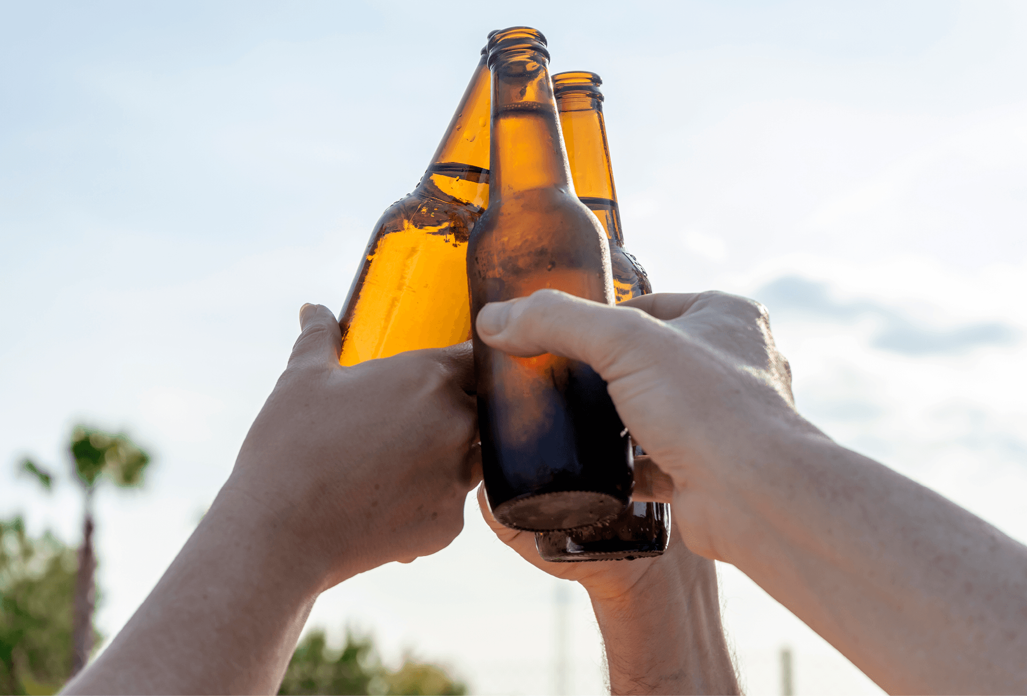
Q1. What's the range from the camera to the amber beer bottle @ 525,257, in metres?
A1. 0.503 m

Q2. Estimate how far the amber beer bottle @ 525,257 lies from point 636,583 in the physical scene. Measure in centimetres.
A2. 22.7 cm

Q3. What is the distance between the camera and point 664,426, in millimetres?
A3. 439 mm

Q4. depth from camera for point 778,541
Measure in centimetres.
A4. 41.6 cm

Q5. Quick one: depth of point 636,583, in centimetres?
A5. 64.1 cm

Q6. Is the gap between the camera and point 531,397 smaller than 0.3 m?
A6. no

